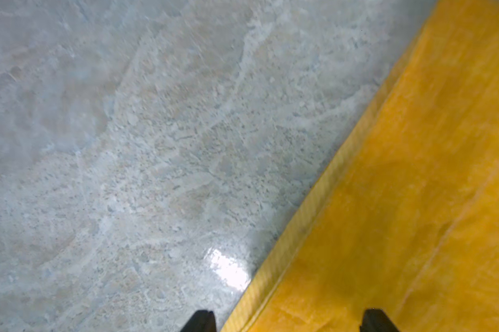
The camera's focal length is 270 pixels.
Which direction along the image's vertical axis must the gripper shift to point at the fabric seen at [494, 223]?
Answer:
up
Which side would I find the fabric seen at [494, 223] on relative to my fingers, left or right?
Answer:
right
